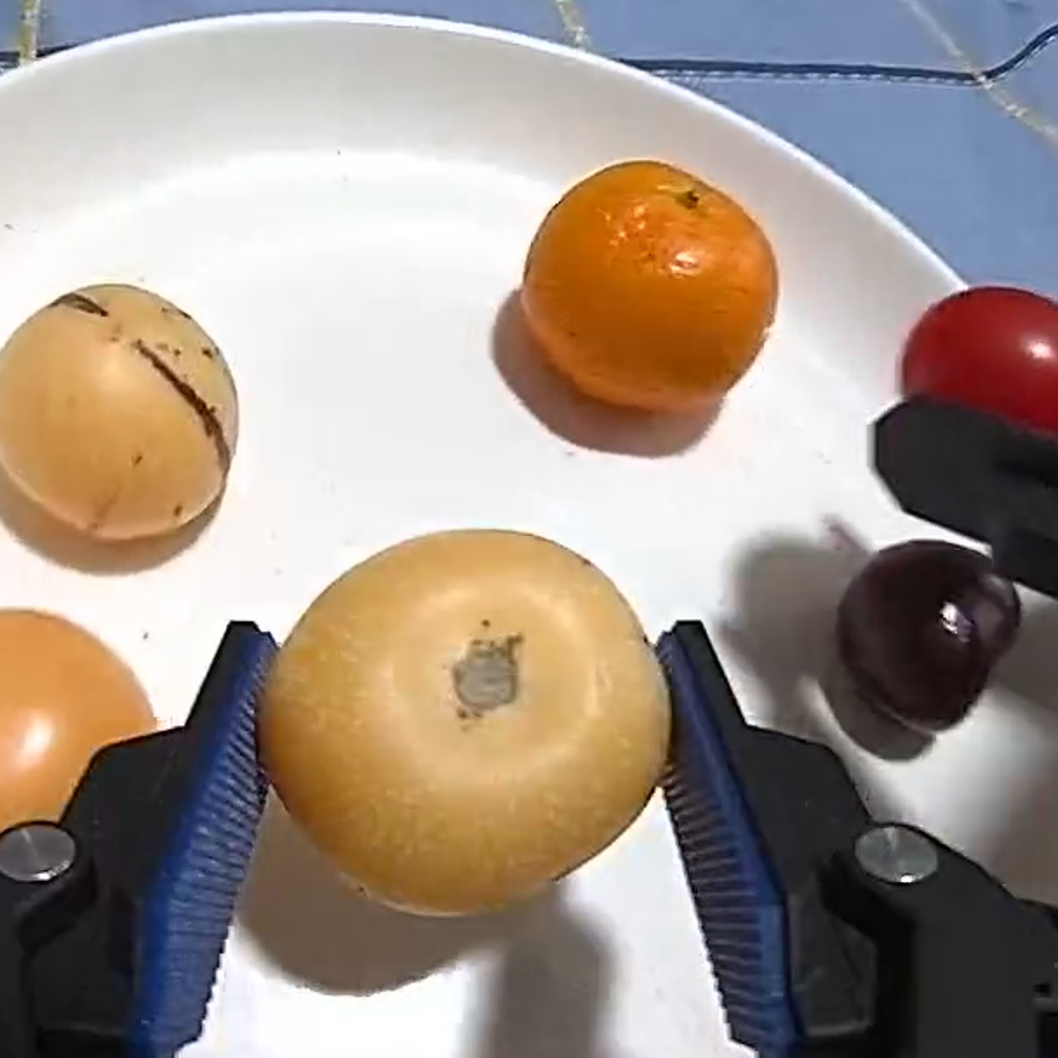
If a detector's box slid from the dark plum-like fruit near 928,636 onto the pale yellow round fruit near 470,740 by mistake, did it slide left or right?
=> left
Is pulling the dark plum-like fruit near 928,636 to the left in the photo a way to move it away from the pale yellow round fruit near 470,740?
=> no
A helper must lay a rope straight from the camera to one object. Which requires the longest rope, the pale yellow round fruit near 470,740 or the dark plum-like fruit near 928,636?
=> the dark plum-like fruit
